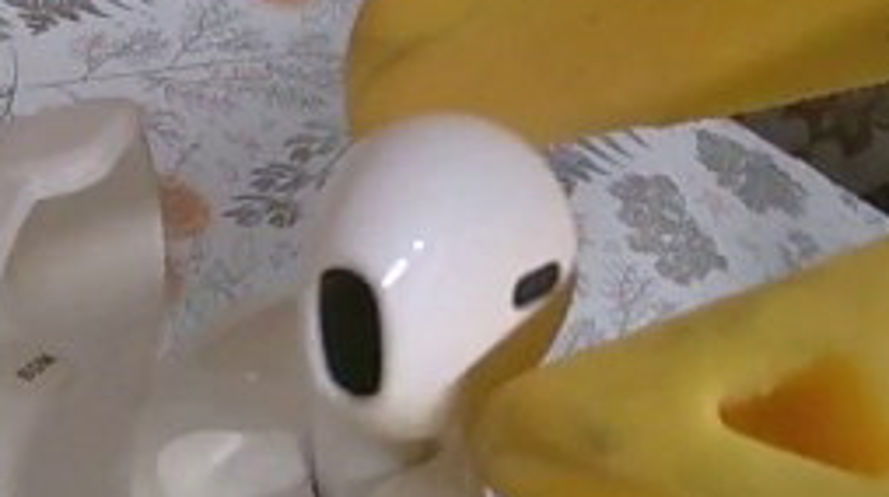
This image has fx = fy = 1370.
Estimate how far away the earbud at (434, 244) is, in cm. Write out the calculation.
Physical size ≈ 1.6 cm
Opposite edges: (312, 399), (519, 139)
Apparent size = √((519 - 312)² + (399 - 139)²) = 332 px
Distance from the camera = focal length × physical size / apparent size = 1370 × 1.6 / 332 = 6.6 cm
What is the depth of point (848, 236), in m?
0.643
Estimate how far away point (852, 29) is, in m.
0.086
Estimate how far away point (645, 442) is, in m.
0.058
